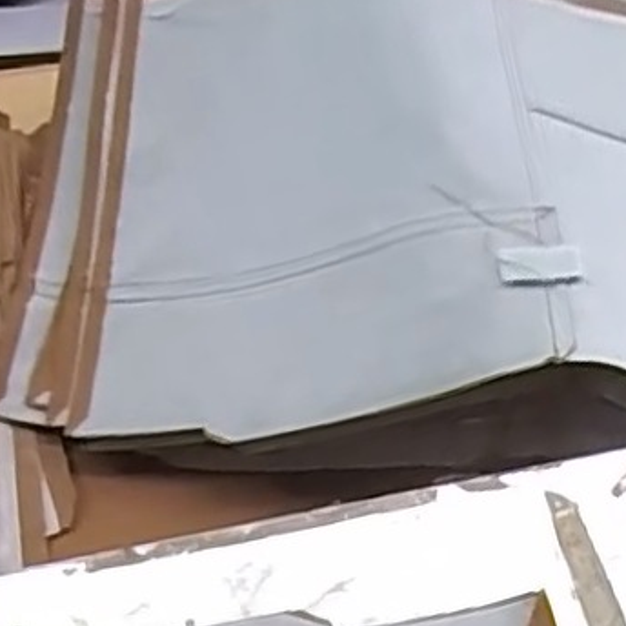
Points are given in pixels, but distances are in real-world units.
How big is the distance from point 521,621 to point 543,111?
312mm

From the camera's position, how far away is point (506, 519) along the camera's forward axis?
330mm

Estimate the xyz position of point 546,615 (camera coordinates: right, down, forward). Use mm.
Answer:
(66, 85, 309)

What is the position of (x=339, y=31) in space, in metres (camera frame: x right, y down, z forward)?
(0.014, -0.147, 0.618)

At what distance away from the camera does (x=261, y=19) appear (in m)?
0.63

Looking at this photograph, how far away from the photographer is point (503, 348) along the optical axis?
0.42 meters

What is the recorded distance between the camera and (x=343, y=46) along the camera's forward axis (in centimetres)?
61.2

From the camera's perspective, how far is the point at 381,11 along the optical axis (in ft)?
2.03

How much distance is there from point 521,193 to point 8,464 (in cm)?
24.8

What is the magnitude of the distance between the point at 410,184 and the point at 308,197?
2.08 inches

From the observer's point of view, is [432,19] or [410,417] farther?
[432,19]

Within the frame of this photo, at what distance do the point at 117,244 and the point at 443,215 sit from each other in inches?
6.21

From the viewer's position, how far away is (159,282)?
524 mm

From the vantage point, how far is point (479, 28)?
60.4 centimetres

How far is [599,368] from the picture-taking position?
0.42 m

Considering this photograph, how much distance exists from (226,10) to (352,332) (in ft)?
0.80

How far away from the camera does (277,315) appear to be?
489 mm

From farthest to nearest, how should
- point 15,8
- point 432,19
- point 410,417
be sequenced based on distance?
point 15,8 > point 432,19 > point 410,417

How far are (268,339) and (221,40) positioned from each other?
8.37 inches

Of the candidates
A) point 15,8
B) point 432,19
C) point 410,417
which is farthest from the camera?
point 15,8

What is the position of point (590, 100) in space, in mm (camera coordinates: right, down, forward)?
(138, -104, 575)

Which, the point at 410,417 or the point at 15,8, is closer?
the point at 410,417
